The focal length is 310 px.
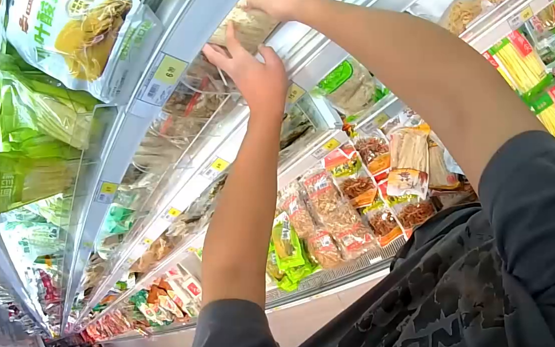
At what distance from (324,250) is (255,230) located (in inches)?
31.02

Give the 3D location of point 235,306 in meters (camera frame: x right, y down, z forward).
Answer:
(-0.046, 0.144, 0.308)

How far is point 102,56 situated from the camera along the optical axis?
0.917ft

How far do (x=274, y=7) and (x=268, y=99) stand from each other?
0.434 ft

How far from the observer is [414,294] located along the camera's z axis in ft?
0.968

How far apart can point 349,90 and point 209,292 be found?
57.5 cm

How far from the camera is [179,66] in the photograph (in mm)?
317

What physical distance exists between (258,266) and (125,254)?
96.1 centimetres

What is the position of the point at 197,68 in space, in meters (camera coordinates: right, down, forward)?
(-0.134, -0.177, 0.480)

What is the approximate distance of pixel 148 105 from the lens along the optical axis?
35.8 cm

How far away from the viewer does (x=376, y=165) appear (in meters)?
0.934

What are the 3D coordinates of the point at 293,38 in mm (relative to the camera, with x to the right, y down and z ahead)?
(26, -228, 481)

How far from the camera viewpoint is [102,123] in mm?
380

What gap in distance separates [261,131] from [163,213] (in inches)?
21.42

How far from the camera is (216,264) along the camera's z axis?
0.353 metres

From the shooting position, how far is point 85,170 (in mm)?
461

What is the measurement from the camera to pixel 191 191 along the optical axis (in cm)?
75.8

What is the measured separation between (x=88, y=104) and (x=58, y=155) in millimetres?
108
